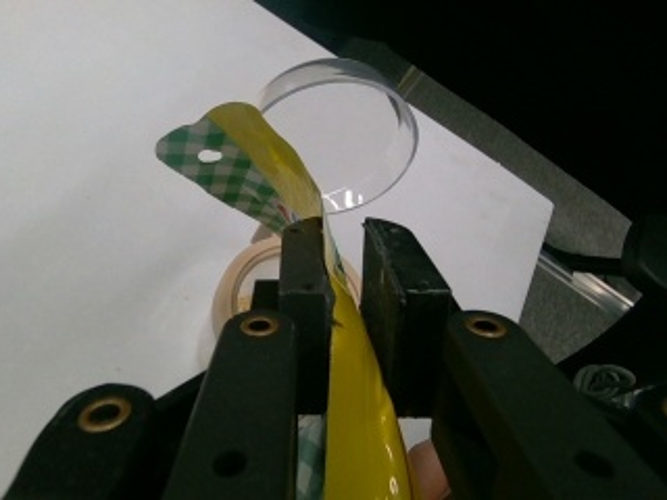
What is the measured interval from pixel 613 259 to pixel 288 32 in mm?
1273

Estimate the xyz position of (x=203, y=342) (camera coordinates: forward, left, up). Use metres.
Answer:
(0.288, 0.085, -0.060)

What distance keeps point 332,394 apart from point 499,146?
1597mm

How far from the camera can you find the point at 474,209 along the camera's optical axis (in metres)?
0.426

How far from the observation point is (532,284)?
54.49 inches

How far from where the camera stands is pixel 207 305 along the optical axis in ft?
0.982

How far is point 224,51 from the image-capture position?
1.329 feet

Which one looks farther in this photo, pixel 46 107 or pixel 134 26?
pixel 134 26

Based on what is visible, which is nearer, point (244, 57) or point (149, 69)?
point (149, 69)

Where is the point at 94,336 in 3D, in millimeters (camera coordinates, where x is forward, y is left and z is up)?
(265, 146, -53)

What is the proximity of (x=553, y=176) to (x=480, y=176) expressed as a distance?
1.294 m

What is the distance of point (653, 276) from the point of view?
0.374 metres

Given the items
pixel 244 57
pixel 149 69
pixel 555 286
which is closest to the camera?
pixel 149 69

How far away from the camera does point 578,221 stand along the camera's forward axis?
153.9 cm

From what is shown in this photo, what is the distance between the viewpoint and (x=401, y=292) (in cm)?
8.1

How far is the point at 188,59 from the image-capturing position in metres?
0.386

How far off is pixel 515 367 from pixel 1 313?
28.9cm
